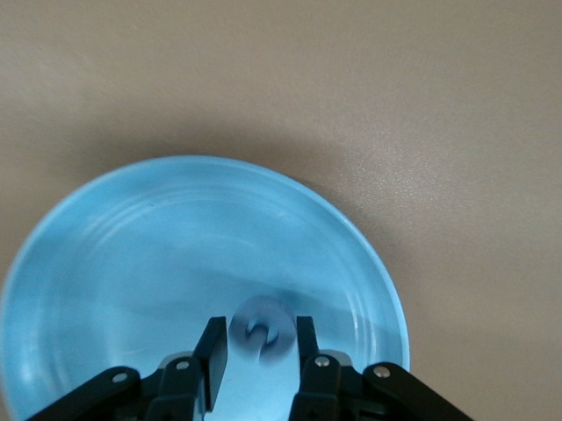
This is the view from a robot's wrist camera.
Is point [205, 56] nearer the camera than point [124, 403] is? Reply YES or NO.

NO

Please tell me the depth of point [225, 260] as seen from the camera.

About 0.174 m

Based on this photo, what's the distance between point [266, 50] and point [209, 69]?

About 0.030 m

